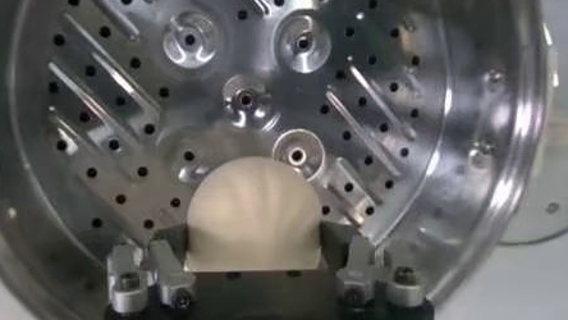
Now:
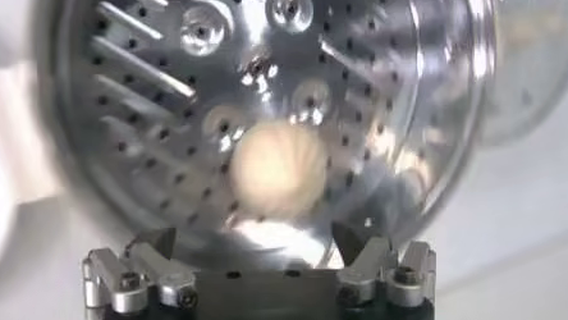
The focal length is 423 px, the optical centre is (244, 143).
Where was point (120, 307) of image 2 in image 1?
on the gripper
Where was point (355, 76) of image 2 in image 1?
[357, 140]
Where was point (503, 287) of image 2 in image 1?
out of view
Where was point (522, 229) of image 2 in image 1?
out of view
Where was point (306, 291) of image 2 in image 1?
on the gripper
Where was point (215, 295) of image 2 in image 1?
on the gripper
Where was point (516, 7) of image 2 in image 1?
out of view
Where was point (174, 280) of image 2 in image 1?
on the gripper
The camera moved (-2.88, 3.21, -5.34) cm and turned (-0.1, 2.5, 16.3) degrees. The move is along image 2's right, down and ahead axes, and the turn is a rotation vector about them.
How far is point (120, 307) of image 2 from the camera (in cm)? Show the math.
In image 1: it moves with the camera, so can't triangulate
Estimated depth ≈ 14.0 cm
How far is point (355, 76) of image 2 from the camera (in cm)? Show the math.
In image 1: (357, 140)
Lens distortion: small
With the camera's turn undone = (357, 140) rotated by (0.1, -2.5, -16.3) degrees = (332, 111)
Parallax in y = 111 - 76 = 35 px
Pixels from centre = 111 - 143 = -32 px
Depth = (focal length · move down - pixels from centre · move ahead) / parallax = (423 · 3.21 - (-32) · (-5.34)) / 35 = (1357.83 - 170.88) / 35 = 1186.95 / 35 = 33.9 cm
